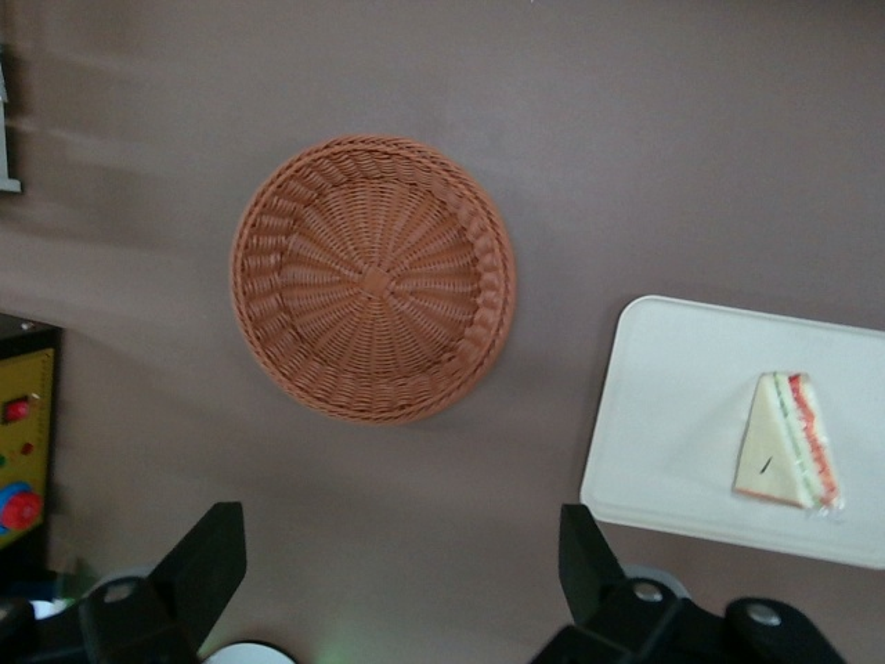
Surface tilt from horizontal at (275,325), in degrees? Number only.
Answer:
51
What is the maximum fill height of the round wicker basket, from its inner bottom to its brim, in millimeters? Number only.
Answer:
46
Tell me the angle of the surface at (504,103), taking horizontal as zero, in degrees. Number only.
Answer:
0
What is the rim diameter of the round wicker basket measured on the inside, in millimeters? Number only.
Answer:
266
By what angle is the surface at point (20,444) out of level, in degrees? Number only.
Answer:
90
